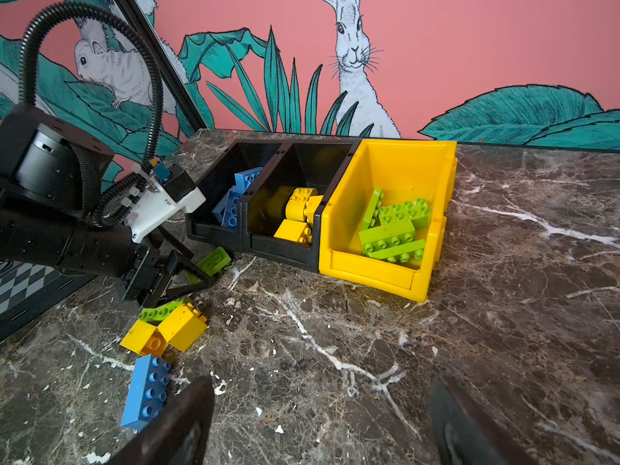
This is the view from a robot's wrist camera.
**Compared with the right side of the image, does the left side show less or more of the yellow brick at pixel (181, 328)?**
More.

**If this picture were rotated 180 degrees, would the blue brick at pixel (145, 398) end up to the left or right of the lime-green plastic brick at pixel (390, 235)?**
Right.

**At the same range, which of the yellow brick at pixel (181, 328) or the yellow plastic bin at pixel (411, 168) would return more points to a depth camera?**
The yellow plastic bin.

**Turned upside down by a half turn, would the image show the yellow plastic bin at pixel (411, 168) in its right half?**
No.

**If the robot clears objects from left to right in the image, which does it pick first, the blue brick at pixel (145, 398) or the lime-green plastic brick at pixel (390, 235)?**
The blue brick.

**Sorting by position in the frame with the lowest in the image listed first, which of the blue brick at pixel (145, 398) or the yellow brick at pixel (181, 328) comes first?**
The blue brick.

